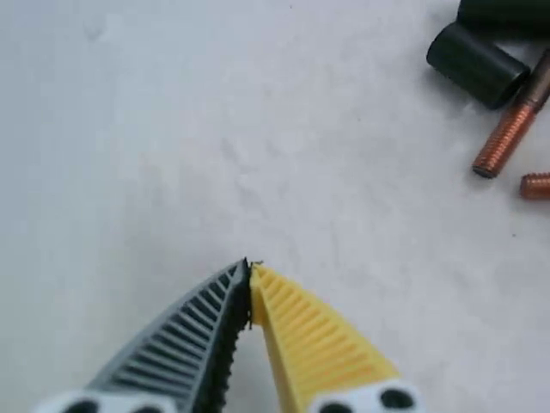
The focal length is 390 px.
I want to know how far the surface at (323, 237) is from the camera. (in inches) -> 6.9
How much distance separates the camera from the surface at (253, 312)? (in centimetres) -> 12.3
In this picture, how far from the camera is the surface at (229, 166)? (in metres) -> 0.205
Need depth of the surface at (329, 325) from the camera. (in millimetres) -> 101
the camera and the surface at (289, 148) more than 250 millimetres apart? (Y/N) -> N
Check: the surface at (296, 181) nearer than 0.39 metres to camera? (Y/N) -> Y
